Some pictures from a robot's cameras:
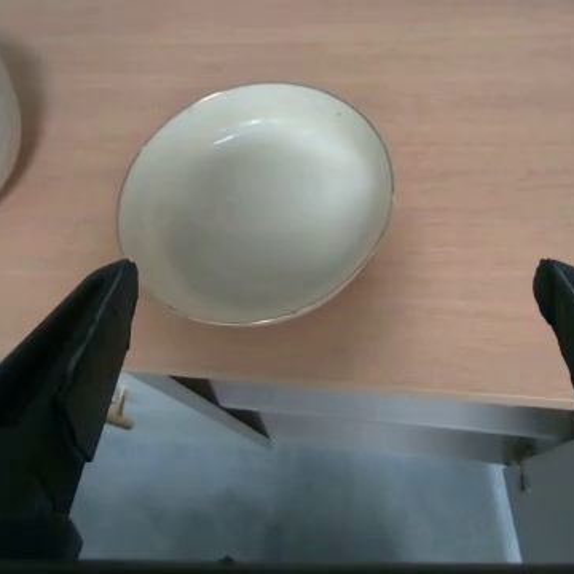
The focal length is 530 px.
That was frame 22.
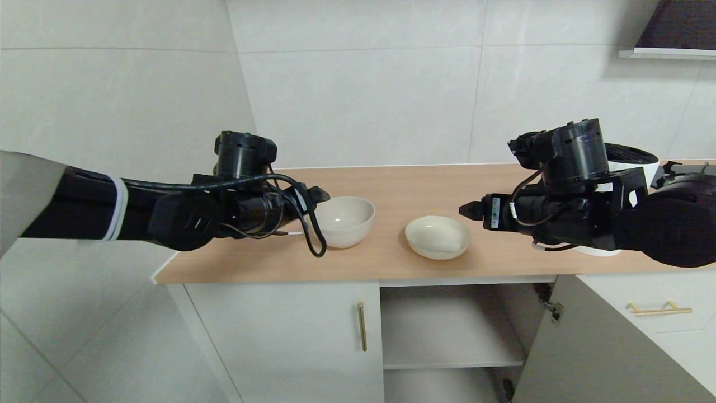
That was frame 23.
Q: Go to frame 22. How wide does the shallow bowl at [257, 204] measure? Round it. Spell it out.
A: Fourteen centimetres.
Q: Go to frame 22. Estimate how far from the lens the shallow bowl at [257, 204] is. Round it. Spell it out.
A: Twenty-eight centimetres.
